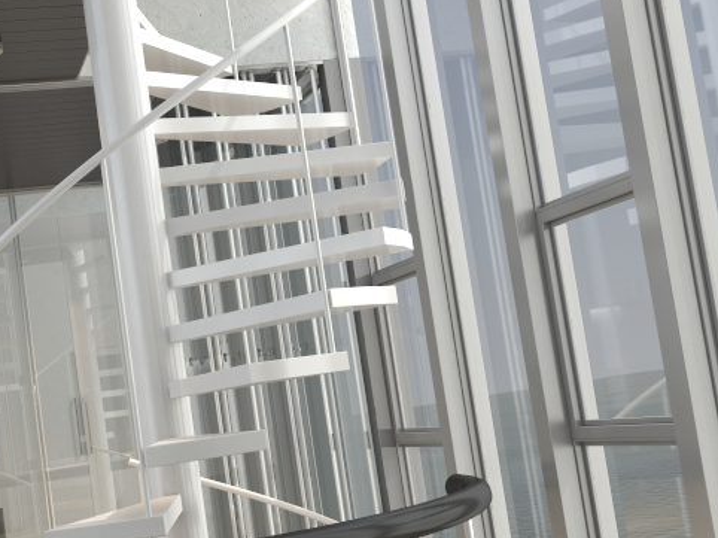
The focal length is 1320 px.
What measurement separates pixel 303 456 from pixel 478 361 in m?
1.25

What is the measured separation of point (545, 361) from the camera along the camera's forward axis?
15.3 ft

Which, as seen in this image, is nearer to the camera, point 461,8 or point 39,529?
point 461,8

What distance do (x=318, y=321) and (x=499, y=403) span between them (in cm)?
139

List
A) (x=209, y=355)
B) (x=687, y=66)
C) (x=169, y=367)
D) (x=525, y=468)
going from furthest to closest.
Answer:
1. (x=209, y=355)
2. (x=525, y=468)
3. (x=169, y=367)
4. (x=687, y=66)

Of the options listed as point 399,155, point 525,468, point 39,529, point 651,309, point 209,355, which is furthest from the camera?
point 39,529

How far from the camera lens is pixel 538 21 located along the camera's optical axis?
4610 millimetres

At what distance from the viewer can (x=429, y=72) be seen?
219 inches

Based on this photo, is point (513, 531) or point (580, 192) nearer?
point (580, 192)

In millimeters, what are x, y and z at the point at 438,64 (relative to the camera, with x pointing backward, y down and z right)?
(-5465, -843, 327)

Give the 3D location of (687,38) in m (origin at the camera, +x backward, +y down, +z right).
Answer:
(-3.79, -0.66, 0.93)

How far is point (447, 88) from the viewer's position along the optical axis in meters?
5.41

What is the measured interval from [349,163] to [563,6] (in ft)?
3.57

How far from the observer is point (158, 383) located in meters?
4.74

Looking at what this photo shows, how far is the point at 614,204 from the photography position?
426 cm

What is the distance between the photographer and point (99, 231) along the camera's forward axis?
8.79 metres

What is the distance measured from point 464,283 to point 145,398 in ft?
4.80

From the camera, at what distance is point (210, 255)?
6.59 meters

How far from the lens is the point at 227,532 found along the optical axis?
6.21 metres

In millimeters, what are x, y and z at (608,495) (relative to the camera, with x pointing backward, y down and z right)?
(-4523, 766, 843)

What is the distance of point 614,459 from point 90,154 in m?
4.42

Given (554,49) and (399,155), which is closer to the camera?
(554,49)

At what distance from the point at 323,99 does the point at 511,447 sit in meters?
2.19
